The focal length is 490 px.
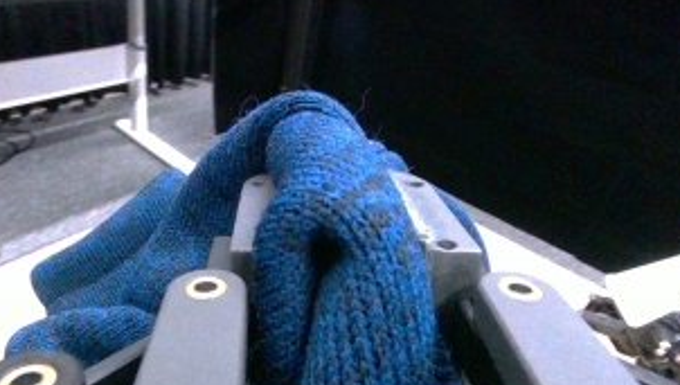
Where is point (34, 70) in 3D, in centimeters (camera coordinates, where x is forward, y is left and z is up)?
(158.2, 105.9, 42.2)

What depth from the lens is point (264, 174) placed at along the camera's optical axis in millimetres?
126

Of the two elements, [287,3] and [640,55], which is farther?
[287,3]

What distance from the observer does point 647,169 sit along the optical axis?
125.2 centimetres

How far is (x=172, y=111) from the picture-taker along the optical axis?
2.236m

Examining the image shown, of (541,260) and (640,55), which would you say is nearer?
(541,260)

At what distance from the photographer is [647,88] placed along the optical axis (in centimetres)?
118.8

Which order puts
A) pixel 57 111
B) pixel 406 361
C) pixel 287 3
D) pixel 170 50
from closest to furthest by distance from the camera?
pixel 406 361, pixel 287 3, pixel 57 111, pixel 170 50

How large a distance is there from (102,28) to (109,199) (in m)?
0.817

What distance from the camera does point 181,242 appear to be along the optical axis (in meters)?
0.137

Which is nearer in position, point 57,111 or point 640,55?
point 640,55

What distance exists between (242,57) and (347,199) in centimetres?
174.1

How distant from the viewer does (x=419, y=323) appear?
0.074 meters

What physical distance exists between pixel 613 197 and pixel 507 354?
56.18 inches

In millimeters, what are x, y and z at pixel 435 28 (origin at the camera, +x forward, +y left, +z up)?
(1446, -275, 480)

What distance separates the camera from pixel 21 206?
4.905ft

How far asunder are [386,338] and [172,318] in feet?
0.100

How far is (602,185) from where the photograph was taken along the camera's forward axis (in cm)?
132.8

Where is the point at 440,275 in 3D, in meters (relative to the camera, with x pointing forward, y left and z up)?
(0.085, -0.017, -0.014)

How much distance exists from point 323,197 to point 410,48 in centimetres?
152.0

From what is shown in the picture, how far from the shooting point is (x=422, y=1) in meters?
1.441

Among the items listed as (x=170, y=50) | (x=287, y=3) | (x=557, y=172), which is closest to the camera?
(x=557, y=172)
